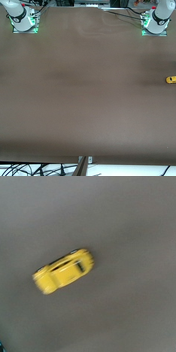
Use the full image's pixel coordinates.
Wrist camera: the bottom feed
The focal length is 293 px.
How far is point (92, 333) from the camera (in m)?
0.59
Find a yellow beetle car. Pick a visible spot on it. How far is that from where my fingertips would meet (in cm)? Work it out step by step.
Where the fingertips would meet: pixel (90, 350), depth ~ 16.4 cm
Yellow beetle car: pixel (64, 271), depth ~ 49.9 cm
Ahead = object depth - fingertip depth = 49.9 - 16.4 = 33.5 cm
Right of the fingertips ~ -6.6 cm
Down from the fingertips ~ -0.9 cm
Distance = sqrt(ahead**2 + right**2 + down**2) = sqrt(33.5**2 + (-6.6)**2 + (-0.9)**2) = 34.2 cm
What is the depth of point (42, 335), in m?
0.58
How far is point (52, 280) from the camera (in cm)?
50.6
